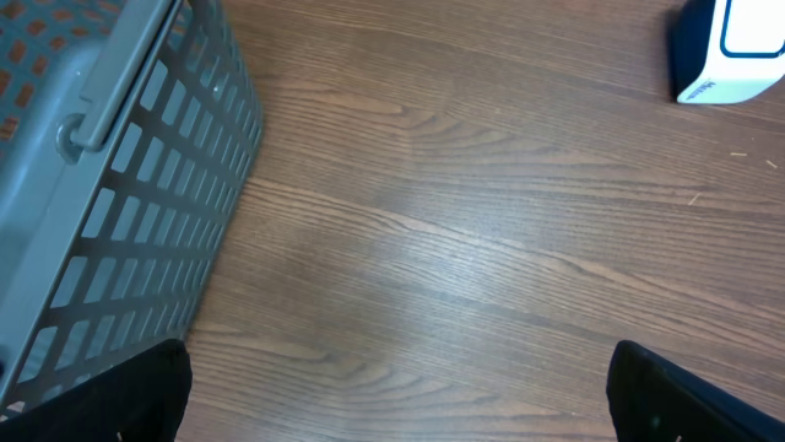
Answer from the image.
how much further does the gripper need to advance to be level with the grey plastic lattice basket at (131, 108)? 4.9 in in the pointing direction.
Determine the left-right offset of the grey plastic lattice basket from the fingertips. For the grey plastic lattice basket: 5.0 in left.
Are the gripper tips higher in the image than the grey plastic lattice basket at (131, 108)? No.
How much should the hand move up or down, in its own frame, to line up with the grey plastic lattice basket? Nudge it 1.5 in up.
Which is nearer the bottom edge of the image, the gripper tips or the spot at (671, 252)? The gripper tips are closer to the bottom edge than the spot at (671, 252).
